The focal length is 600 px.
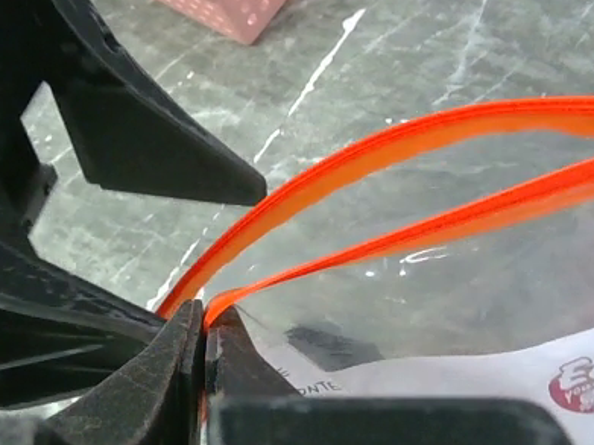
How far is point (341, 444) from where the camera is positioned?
0.125ft

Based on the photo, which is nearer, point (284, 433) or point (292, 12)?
point (284, 433)

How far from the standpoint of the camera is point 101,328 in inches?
6.43

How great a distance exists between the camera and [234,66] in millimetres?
482

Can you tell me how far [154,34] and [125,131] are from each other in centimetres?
32.9

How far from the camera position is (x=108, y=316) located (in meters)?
0.16

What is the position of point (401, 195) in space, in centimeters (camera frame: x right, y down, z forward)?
(6.8, -1.8, 40.4)

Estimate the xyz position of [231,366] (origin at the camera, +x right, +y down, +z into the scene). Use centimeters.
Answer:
(-1.1, 2.4, 9.8)

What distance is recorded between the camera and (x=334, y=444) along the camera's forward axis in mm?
38

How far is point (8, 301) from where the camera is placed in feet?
0.48

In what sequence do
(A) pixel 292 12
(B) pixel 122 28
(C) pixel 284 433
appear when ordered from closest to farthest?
1. (C) pixel 284 433
2. (A) pixel 292 12
3. (B) pixel 122 28

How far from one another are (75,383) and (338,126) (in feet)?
1.00

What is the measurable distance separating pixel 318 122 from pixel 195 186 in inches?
8.47

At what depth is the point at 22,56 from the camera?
0.655 feet

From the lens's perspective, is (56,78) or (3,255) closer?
(3,255)

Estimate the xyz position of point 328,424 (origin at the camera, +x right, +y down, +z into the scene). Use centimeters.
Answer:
(0.2, 1.3, 3.9)

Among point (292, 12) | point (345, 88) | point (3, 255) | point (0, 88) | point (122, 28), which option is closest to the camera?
point (3, 255)

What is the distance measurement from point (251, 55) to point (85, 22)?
0.28m

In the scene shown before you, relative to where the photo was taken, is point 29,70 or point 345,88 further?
point 345,88

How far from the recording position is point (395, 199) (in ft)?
1.32

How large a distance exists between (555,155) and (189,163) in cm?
25.0

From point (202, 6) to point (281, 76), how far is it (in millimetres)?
79

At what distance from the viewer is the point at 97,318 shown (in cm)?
16.2
